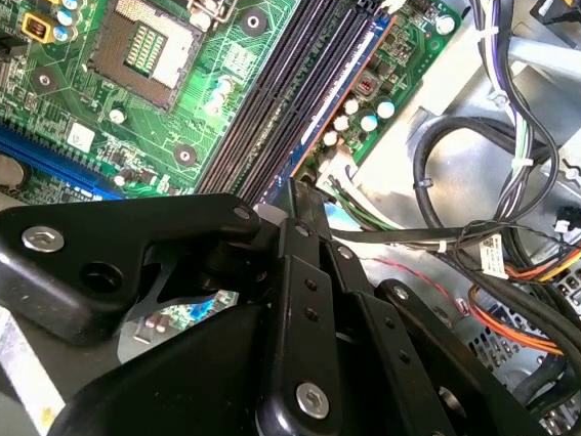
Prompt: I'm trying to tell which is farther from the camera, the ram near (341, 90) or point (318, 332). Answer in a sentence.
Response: The ram near (341, 90) is the more distant one.

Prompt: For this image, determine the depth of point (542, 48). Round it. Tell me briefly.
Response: Somewhere near 6 inches.

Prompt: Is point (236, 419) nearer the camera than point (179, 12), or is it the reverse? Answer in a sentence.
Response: Point (236, 419) is closer to the camera.

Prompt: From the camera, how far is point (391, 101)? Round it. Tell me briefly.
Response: Close to 8 inches.

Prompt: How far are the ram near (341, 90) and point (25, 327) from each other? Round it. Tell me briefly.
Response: About 6 inches, straight-line.

